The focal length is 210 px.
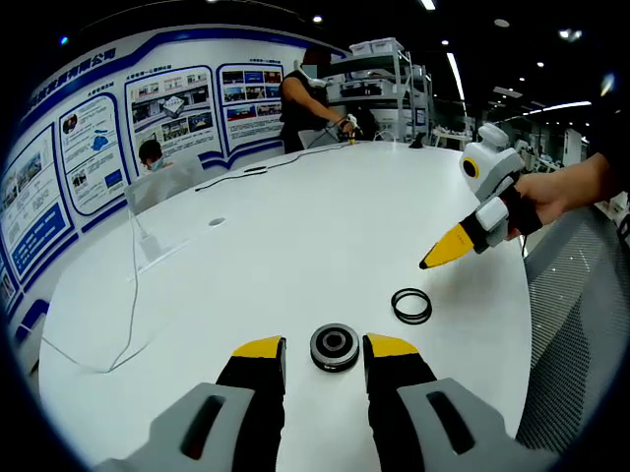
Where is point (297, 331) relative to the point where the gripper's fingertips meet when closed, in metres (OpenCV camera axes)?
(-0.027, 0.033, 0.080)

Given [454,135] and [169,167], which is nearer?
[169,167]

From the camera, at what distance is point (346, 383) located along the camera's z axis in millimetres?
144

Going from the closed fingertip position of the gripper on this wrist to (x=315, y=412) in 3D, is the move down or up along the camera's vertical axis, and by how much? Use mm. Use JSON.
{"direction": "down", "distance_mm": 77}

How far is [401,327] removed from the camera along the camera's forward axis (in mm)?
185

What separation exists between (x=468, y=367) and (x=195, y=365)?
0.872 ft

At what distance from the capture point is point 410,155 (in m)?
0.941

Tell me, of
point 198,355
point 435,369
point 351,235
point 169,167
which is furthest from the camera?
point 169,167

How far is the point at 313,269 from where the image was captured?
0.908ft

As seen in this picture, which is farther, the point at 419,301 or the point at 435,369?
the point at 419,301

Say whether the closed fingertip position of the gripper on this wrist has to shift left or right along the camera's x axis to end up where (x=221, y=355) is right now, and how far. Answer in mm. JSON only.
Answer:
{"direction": "left", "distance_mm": 104}

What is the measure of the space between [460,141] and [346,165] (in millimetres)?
5500

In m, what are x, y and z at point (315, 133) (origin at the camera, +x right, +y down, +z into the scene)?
(-0.045, -0.821, 1.437)

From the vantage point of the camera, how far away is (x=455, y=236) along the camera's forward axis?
171 millimetres

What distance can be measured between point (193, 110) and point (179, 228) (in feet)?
6.094

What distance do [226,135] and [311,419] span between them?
2422 millimetres

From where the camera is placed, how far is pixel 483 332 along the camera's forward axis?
15.3cm

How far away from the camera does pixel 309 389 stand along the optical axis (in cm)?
14.1

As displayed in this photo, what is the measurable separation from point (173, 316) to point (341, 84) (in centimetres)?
280.6

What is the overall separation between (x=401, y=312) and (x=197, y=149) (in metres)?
2.248

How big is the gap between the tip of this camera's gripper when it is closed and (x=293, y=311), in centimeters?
11.1

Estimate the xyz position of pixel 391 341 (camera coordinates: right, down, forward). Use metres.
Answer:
(0.036, 0.051, 0.093)

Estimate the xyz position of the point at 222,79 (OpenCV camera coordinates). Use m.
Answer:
(-1.053, -1.734, 1.537)

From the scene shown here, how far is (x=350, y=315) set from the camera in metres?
0.207

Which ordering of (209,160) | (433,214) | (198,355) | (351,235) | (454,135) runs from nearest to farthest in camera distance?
1. (198,355)
2. (351,235)
3. (433,214)
4. (209,160)
5. (454,135)

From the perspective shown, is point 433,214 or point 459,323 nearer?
point 459,323

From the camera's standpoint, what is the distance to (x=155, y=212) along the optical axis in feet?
2.030
